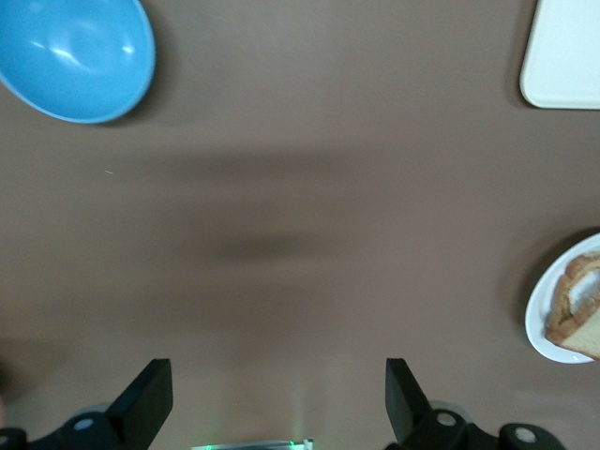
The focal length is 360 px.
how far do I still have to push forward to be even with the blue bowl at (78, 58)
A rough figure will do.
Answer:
About 20cm.
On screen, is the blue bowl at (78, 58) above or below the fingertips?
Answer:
Above.
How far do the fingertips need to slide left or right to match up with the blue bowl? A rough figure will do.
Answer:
20cm to the left.
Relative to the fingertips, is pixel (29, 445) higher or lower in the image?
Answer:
Lower.
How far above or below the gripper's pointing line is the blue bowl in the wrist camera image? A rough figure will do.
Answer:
21cm up.
